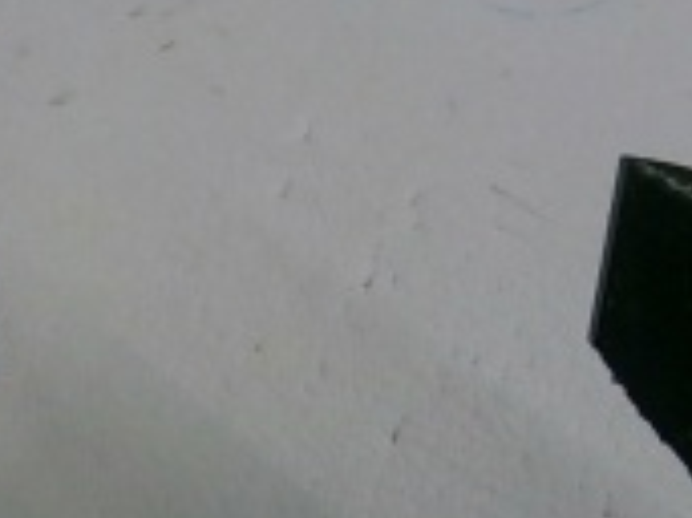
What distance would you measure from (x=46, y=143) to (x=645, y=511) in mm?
132

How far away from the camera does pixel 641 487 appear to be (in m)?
0.157

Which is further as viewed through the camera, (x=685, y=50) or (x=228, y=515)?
(x=685, y=50)

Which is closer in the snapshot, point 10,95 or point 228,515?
point 228,515

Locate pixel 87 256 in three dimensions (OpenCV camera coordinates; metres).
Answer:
(-0.049, 0.000, 0.161)

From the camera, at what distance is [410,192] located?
19.1cm

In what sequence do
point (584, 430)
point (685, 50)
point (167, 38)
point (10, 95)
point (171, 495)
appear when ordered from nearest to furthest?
point (171, 495)
point (584, 430)
point (10, 95)
point (167, 38)
point (685, 50)

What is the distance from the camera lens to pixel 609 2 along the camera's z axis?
256mm

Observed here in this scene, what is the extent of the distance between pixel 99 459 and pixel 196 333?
0.097 feet

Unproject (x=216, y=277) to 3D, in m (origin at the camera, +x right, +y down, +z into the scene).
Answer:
(-0.025, 0.003, 0.166)

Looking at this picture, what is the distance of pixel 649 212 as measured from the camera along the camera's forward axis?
0.346 ft

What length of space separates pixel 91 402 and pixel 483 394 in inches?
2.73

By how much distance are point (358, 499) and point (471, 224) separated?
0.228 feet

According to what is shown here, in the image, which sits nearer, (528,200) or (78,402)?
(78,402)

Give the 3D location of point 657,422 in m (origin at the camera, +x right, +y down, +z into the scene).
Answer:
(0.035, 0.019, 0.105)

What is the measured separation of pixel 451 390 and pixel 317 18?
0.110 metres

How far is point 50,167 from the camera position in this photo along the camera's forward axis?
174 millimetres

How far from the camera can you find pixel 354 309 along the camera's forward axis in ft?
0.551

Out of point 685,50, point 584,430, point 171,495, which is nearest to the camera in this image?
point 171,495

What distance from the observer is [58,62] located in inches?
7.65

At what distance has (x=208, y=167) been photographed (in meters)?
0.183

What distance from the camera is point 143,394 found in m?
0.146

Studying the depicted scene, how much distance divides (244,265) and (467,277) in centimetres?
4.5
